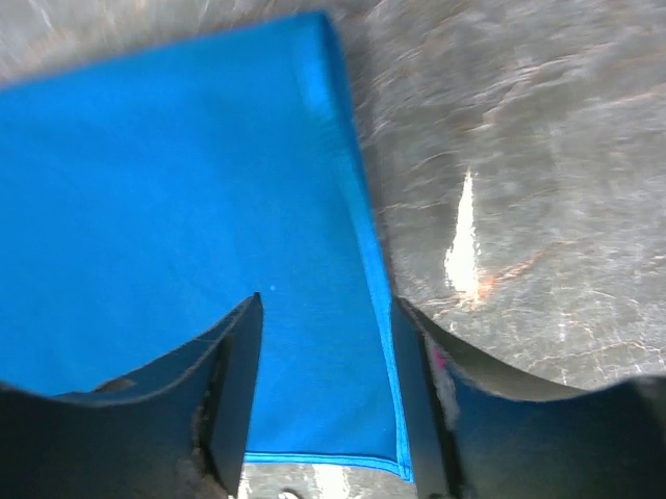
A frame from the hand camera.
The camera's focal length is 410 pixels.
Is the blue napkin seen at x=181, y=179 less than 200 millimetres from where the fingers end? (Y/N)
=> Y
